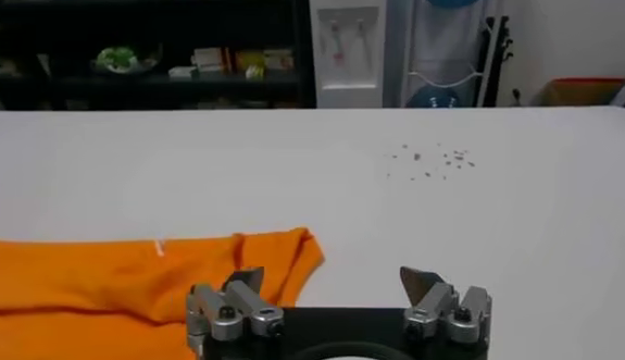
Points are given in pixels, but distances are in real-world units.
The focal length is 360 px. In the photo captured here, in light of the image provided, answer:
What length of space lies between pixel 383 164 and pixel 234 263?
23.5 centimetres

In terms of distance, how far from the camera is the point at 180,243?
0.383 meters

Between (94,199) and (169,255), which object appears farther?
(94,199)

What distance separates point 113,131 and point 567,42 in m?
1.920

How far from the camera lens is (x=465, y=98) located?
1.575 metres

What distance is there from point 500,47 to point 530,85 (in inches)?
13.13

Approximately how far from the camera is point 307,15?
1640 mm

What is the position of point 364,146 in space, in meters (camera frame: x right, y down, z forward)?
(0.075, -0.048, 0.521)

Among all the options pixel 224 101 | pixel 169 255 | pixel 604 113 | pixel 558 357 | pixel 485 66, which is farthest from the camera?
pixel 224 101

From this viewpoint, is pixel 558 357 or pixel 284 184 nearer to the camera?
pixel 558 357

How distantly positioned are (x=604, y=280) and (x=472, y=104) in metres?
1.405

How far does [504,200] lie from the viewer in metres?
0.401

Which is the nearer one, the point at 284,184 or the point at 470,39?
the point at 284,184

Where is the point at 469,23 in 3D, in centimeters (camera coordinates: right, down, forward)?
(73.1, -72.9, 168.8)

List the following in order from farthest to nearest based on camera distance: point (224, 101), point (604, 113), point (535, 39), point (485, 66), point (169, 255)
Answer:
point (224, 101) → point (535, 39) → point (485, 66) → point (604, 113) → point (169, 255)

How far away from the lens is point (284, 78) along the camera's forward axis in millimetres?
1713

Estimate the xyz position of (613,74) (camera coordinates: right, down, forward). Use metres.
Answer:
(1.431, -0.500, 1.701)

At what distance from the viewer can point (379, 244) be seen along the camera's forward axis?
362mm

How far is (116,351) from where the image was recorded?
285mm

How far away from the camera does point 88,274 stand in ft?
1.166

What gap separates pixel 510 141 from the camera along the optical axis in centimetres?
49.8

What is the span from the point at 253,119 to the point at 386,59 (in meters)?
1.385

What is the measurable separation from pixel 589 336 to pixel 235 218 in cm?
34.2
